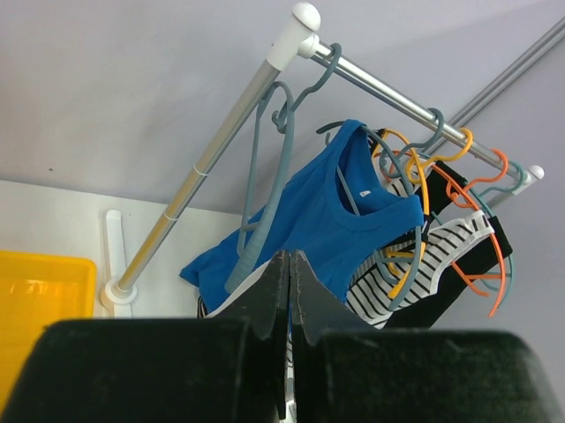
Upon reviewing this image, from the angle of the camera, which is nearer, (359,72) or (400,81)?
(359,72)

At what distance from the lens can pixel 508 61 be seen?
31.95 inches

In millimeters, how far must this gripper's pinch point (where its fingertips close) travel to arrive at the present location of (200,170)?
310

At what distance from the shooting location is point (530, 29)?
754 mm

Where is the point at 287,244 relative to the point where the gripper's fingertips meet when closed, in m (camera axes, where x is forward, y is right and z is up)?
(0.515, 0.000, -0.043)

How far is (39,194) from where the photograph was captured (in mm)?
668

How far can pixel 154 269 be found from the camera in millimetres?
715

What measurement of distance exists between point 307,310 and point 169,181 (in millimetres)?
768

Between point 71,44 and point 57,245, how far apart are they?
34.9 centimetres

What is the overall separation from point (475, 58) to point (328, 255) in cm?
59.3

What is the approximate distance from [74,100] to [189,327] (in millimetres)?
674

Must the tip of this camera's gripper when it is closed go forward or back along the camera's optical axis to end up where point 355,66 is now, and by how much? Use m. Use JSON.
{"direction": "forward", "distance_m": 0.221}

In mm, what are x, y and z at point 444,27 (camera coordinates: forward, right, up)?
(679, 313, 367)

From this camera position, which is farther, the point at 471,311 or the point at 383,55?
the point at 471,311

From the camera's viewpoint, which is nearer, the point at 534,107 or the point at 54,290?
the point at 54,290

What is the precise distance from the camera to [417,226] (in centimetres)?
44.6

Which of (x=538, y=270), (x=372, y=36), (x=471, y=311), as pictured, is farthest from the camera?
(x=471, y=311)

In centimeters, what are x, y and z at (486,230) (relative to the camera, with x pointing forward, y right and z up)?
(58.1, 33.9, -3.1)

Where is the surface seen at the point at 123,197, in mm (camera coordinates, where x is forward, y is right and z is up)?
(778, -371, 32)

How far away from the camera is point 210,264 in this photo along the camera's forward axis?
759 millimetres

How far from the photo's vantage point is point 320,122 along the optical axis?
0.80 meters

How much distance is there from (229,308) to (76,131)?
0.67 m

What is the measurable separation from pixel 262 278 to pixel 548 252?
839mm

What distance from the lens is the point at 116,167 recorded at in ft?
2.34

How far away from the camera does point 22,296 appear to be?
0.54 meters

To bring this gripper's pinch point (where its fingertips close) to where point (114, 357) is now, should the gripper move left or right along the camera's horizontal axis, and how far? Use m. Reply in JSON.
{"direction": "left", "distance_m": 0.017}

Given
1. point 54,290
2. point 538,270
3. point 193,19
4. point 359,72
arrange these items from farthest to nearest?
point 538,270 → point 54,290 → point 193,19 → point 359,72
